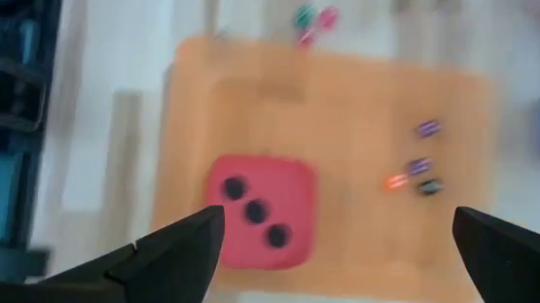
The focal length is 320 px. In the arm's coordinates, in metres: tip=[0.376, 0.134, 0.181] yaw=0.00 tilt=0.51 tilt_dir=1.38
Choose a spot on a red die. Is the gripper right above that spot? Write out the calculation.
Red die: at (264, 186)
Spot straight below the gripper: (309, 214)
Offset right in the image ≈ -0.032 m
Offset up in the image ≈ 0.018 m
Image right, in the arm's axes = (cos(yaw), sin(yaw)) = (cos(0.00), sin(0.00)) = (1.000, 0.000)
Image up, in the arm's axes = (-sin(yaw), cos(yaw)) = (0.000, 1.000)
Move = offset right × image right + offset up × image up = -0.032 × (1.000, 0.000) + 0.018 × (0.000, 1.000) = (-0.032, 0.018) m
Goal = tip + move = (0.376, 0.134) + (-0.032, 0.018) = (0.344, 0.152) m
Distance to move = √((-0.032)² + 0.018²) = 0.037 m
Lined up (within 0.02 m)? 0.037 ≥ 0.02, so no
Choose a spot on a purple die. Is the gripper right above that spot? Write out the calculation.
Purple die: at (430, 127)
Spot straight below the gripper: (309, 214)
Offset right in the image ≈ 0.126 m
Offset up in the image ≈ 0.083 m
Image right, in the arm's axes = (cos(yaw), sin(yaw)) = (cos(0.00), sin(0.00)) = (1.000, 0.000)
Image up, in the arm's axes = (-sin(yaw), cos(yaw)) = (0.000, 1.000)
Move = offset right × image right + offset up × image up = 0.126 × (1.000, 0.000) + 0.083 × (0.000, 1.000) = (0.126, 0.083) m
Goal = tip + move = (0.376, 0.134) + (0.126, 0.083) = (0.502, 0.217) m
Distance to move = √(0.126² + 0.083²) = 0.151 m
Lined up (within 0.02 m)? 0.151 ≥ 0.02, so no
